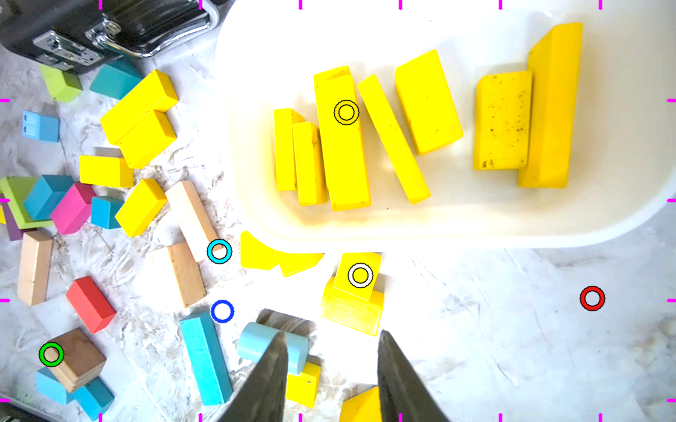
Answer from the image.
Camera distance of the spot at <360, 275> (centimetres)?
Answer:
About 18.2 cm.
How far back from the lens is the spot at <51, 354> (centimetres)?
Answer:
28.2 cm.
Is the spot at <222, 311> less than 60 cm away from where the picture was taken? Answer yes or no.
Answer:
yes
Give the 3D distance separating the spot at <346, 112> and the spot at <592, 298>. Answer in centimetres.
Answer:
It comes to 21.9 cm.
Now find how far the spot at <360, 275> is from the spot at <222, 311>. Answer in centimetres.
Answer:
Best guess: 16.4 cm.
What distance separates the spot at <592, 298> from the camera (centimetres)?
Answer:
Estimated at 17.2 cm.
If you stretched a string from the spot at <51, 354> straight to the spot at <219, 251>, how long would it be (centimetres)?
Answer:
It comes to 25.2 cm.
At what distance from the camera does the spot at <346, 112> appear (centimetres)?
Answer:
The spot at <346, 112> sits about 17.1 cm away.
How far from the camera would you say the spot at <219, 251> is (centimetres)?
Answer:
24.7 cm.
